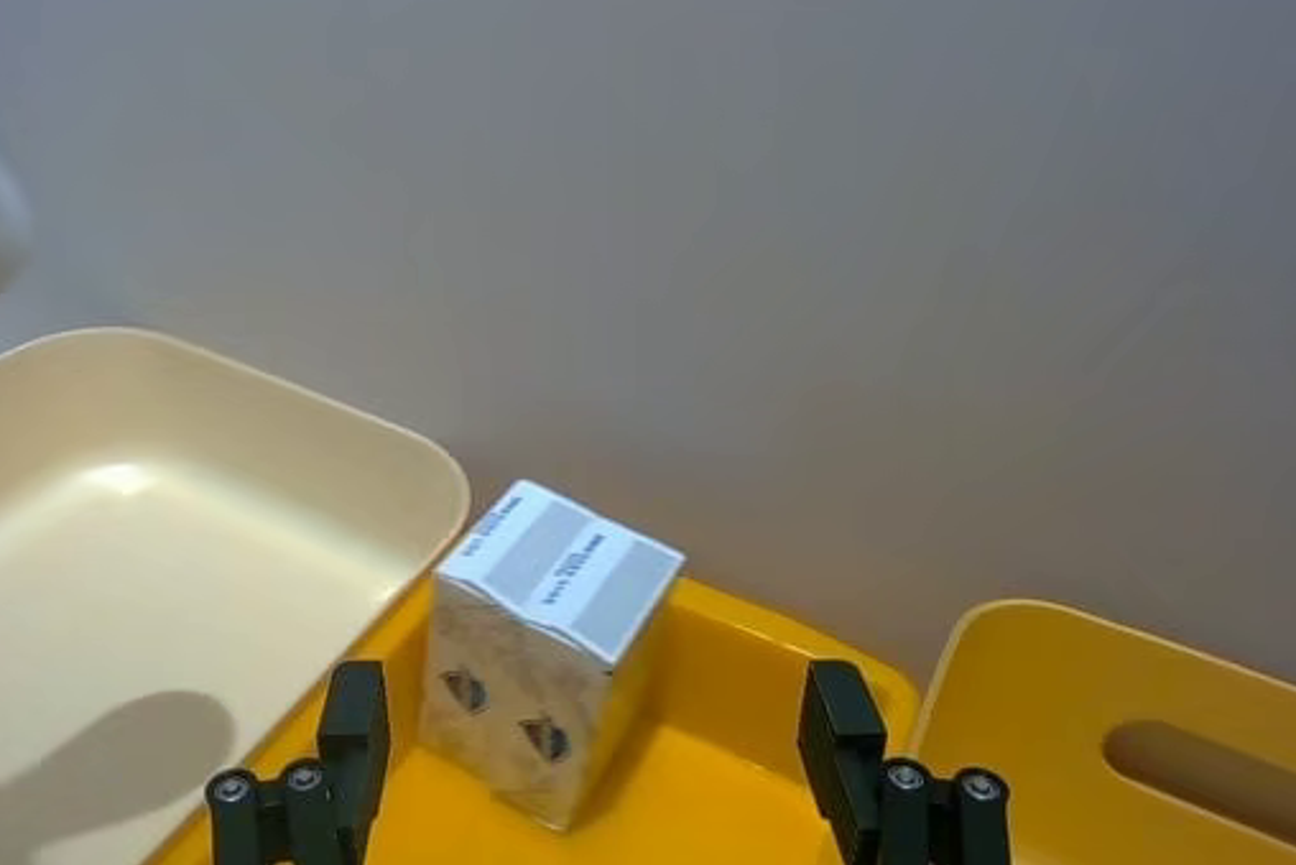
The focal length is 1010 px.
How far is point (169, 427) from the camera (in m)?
0.511
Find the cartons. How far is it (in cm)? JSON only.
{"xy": [552, 646], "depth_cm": 32.1}
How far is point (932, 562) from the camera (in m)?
0.347
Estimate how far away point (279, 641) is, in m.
0.444
